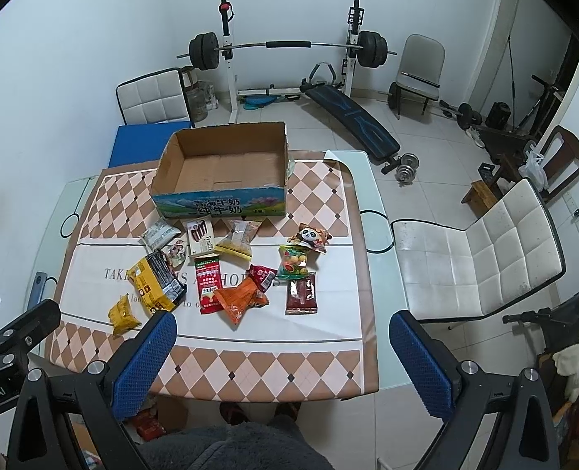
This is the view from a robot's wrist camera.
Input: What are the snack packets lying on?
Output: They are lying on a table with a white and brown diamond-patterned covering.
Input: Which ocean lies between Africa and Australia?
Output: The Indian Ocean
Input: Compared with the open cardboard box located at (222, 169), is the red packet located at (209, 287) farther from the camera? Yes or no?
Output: no
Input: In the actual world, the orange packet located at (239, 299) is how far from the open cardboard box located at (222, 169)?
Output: ~408 mm
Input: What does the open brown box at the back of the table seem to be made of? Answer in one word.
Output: Cardboard
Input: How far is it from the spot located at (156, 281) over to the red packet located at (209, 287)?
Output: ~125 mm
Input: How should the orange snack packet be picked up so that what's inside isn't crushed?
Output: Gently, with a light grip
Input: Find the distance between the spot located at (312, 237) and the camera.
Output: ~583 mm
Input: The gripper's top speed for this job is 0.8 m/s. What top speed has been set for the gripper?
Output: The top speed is set to 0.8 m/s.
